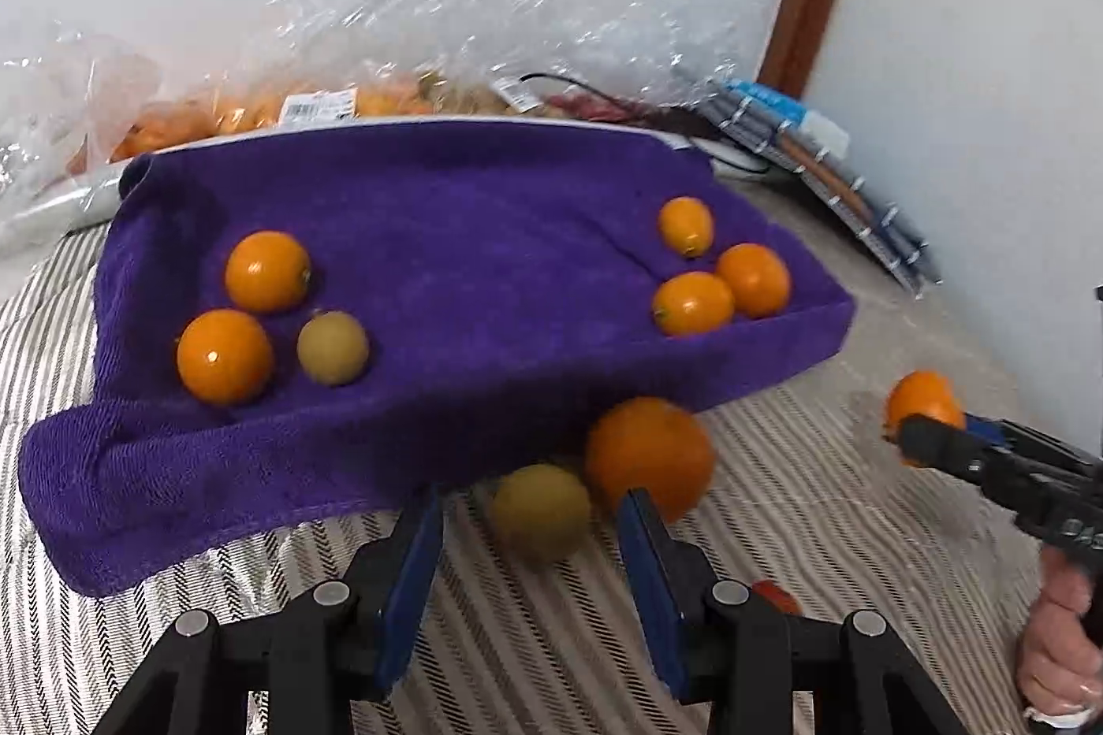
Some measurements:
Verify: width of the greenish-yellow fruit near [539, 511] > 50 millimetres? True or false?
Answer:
false
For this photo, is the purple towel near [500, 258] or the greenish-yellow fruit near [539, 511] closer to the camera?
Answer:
Closer: the greenish-yellow fruit
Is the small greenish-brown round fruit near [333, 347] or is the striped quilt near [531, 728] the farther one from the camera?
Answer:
The small greenish-brown round fruit is farther.
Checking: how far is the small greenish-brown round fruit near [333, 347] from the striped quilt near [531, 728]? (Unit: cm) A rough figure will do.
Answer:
13 centimetres
